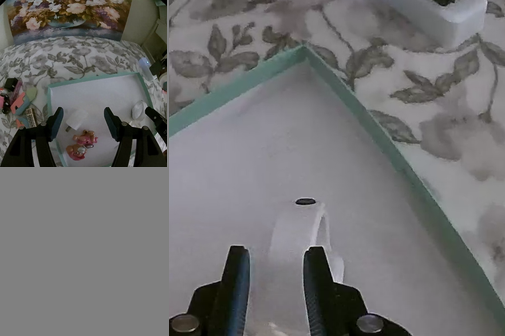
Using depth, how far is the spot at pixel (177, 102) from the spot at pixel (251, 239) (centimetres)? Answer in JSON.
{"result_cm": 12.7}
the depth at the spot at pixel (327, 197) (centimetres)? Answer in JSON.
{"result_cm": 19.9}
Tell me: the spot at pixel (177, 102) or the spot at pixel (251, 239), which is nearer the camera? Answer in JSON.
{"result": "spot at pixel (251, 239)"}
How far back from the lens is the spot at pixel (436, 56) (centimetres)? Answer in JSON.
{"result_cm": 24.1}
